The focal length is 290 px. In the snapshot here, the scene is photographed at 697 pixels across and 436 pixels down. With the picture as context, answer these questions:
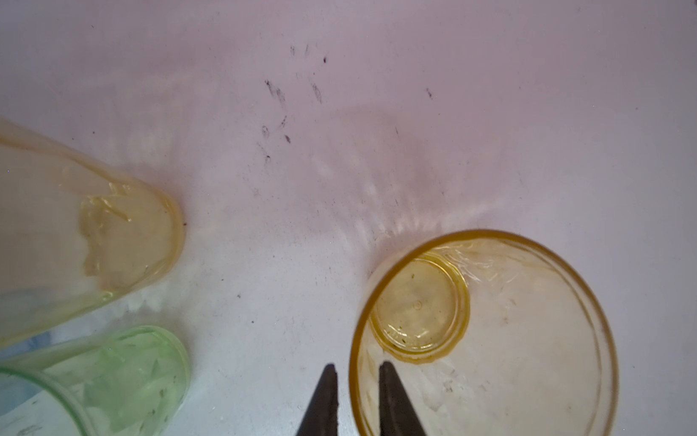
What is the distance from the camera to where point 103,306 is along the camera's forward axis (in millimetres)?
175

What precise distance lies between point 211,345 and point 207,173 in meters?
0.10

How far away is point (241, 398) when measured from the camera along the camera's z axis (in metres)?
0.17

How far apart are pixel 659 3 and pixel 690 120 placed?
79mm

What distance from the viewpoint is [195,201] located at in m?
0.18

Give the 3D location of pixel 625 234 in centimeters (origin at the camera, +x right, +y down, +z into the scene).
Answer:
(18.2, 1.0, 18.3)

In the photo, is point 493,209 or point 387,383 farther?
point 493,209

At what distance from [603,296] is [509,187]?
0.292ft

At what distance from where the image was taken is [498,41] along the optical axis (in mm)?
189

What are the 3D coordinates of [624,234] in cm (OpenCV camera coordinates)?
(18.1, 1.0, 18.3)

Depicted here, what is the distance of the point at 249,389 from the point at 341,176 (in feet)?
0.44

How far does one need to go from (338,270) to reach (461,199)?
9.0 cm

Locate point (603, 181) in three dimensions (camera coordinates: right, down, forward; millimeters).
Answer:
(168, -23, 184)

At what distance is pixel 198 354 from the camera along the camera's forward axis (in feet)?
0.57

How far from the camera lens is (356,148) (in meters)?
0.18

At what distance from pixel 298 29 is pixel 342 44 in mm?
30

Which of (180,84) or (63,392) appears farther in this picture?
(180,84)

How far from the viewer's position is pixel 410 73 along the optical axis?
186 mm

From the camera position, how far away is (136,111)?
0.18m

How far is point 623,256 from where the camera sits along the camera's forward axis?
0.18m

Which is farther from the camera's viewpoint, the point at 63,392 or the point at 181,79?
the point at 181,79
